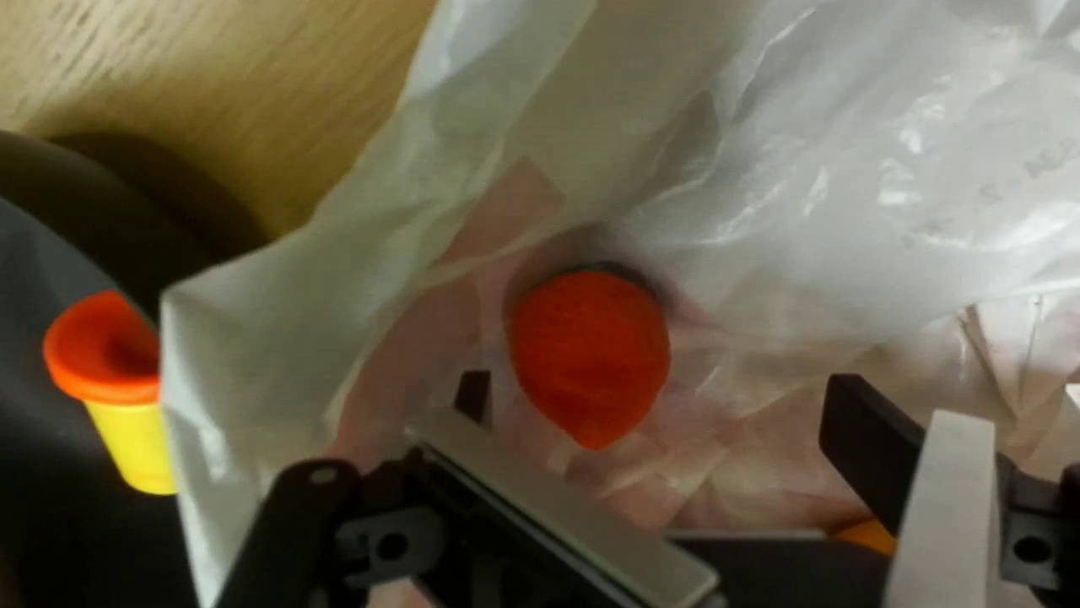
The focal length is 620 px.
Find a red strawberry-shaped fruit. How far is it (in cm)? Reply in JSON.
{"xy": [590, 358], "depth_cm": 16.3}
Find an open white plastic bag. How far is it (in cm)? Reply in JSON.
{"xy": [893, 134], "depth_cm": 14.9}
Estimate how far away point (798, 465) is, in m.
0.208
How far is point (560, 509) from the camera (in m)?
0.088
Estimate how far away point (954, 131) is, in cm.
14.6
